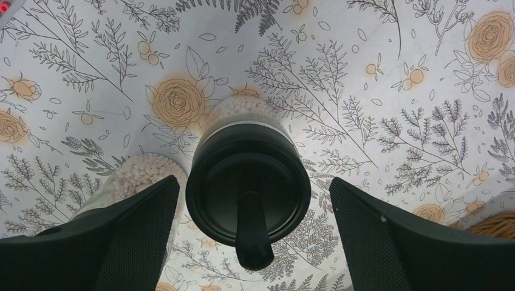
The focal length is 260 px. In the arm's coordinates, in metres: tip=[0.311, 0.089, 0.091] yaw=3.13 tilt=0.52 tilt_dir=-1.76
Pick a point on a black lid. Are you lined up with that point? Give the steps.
Black lid: at (247, 163)
Going straight down, the gripper lands at: (254, 181)
Offset right in the image ≈ -0.006 m
Offset up in the image ≈ 0.021 m
Image right, in the arm's axes = (cos(yaw), sin(yaw)) = (cos(3.13), sin(3.13)) = (-1.000, 0.012)
Image up, in the arm's axes = (-sin(yaw), cos(yaw)) = (-0.012, -1.000)
Move = offset right × image right + offset up × image up = -0.006 × (-1.000, 0.012) + 0.021 × (-0.012, -1.000) = (0.006, -0.021) m
New position = tip + move = (0.311, 0.089) + (0.006, -0.021) = (0.317, 0.068) m
Distance to move = √(0.006² + (-0.021)²) = 0.022 m
Lined up (within 0.02 m)? 0.022 ≥ 0.02, so no
